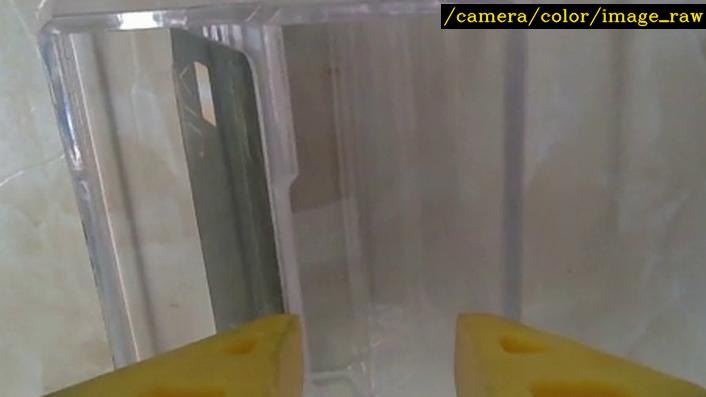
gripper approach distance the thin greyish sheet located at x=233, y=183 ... 0.055 metres.
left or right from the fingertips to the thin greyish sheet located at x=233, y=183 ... Left.
